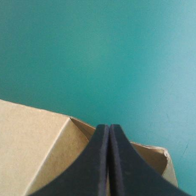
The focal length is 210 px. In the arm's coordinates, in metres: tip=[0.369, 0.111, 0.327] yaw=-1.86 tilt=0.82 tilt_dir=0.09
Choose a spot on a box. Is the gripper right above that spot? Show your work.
Box: pixel (14, 141)
Spot straight below the gripper: (161, 159)
Offset right in the picture ≈ -0.124 m
Offset up in the picture ≈ 0.009 m
Picture right, in the arm's axes = (cos(yaw), sin(yaw)) = (cos(-1.86), sin(-1.86)) = (-0.285, -0.958)
Picture up, in the arm's axes = (-sin(yaw), cos(yaw)) = (0.958, -0.285)
Move = offset right · picture right + offset up · picture up = -0.124 · (-0.285, -0.958) + 0.009 · (0.958, -0.285) = (0.044, 0.116) m
New position = tip + move = (0.369, 0.111) + (0.044, 0.116) = (0.413, 0.227) m
Length of the move = √(0.044² + 0.116²) = 0.124 m
Lined up (within 0.02 m)? 0.124 ≥ 0.02, so no
